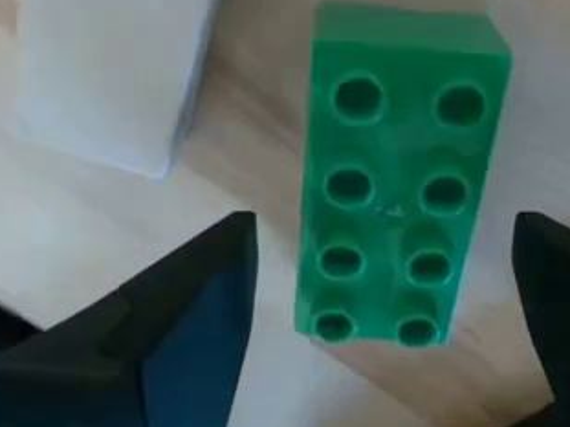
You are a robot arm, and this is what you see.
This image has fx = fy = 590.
Hooking the tan block near [129, 6] and towing it rightward across the picture would take it which way, toward the centre or away from the centre?
toward the centre
Counting items across the picture from one side, which side, left or right, should you count from for the tan block near [129, 6] to be counted before the green eight-stud brick near [404, 200]?
left
If the green eight-stud brick near [404, 200] were knocked straight sideways toward the farther of the photo's left and right edges, which edge would it head for, right or left?
left
